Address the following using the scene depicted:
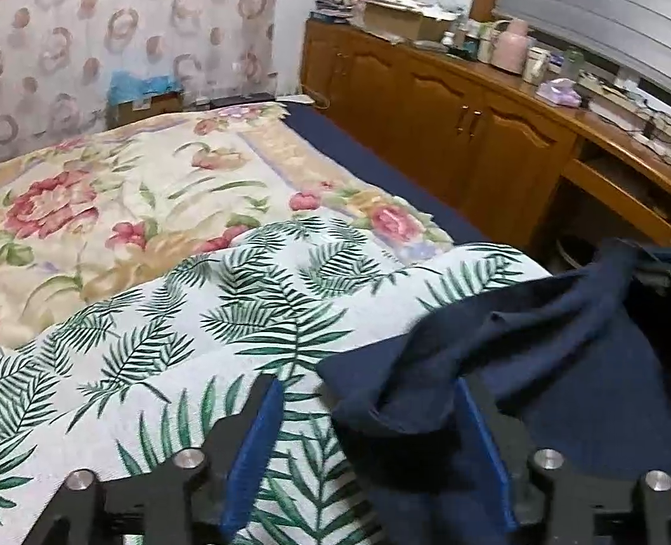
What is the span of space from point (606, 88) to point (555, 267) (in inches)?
29.97

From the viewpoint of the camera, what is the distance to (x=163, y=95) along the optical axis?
1.439 meters

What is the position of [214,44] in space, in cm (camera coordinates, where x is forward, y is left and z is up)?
(159.5, 60.0, 108.9)

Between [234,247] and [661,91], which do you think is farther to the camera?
[661,91]

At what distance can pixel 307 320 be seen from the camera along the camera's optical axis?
0.240 m

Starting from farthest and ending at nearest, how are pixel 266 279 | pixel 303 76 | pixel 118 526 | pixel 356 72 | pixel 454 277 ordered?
pixel 303 76 → pixel 356 72 → pixel 266 279 → pixel 454 277 → pixel 118 526

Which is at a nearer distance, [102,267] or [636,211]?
[102,267]

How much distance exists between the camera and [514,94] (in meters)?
1.112

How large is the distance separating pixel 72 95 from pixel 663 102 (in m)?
2.447

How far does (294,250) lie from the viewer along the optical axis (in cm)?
62.4

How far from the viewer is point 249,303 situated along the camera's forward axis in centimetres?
52.7

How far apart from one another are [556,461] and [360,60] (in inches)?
73.01

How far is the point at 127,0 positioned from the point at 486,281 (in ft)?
6.032

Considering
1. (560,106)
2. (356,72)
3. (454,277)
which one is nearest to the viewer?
(454,277)

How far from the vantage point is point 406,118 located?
1.525 meters

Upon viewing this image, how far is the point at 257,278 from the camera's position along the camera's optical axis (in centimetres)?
55.5

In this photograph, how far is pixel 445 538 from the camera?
13.3 cm

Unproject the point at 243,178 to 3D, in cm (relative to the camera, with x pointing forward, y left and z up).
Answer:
(88.6, 21.6, 22.0)

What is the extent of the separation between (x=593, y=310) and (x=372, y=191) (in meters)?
0.766

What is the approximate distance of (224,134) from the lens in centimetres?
106.2

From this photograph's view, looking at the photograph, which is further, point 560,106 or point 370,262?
point 560,106

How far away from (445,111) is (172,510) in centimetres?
151.5

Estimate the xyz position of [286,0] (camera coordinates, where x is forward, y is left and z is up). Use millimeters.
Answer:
(1673, 280, 1403)
